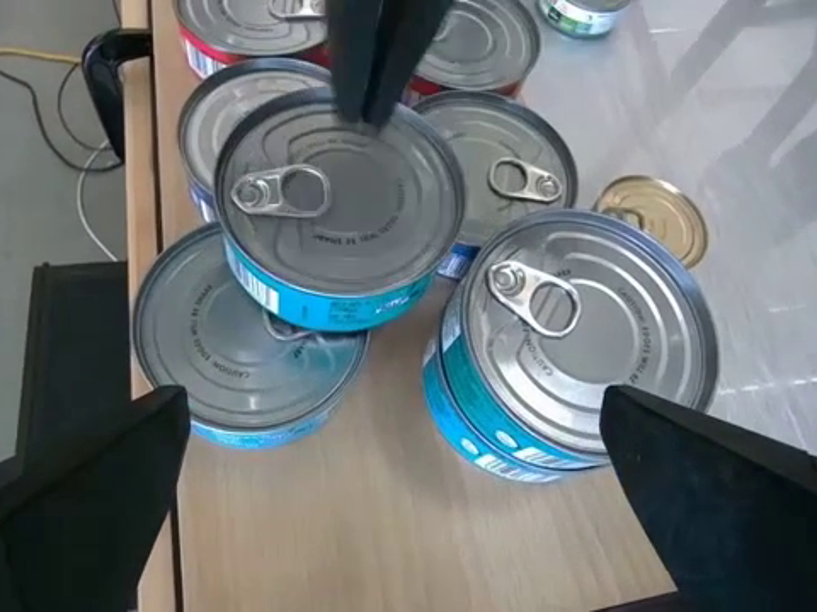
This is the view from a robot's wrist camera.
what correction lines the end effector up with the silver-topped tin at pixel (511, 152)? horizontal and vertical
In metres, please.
right 0.062 meters / up 0.039 meters
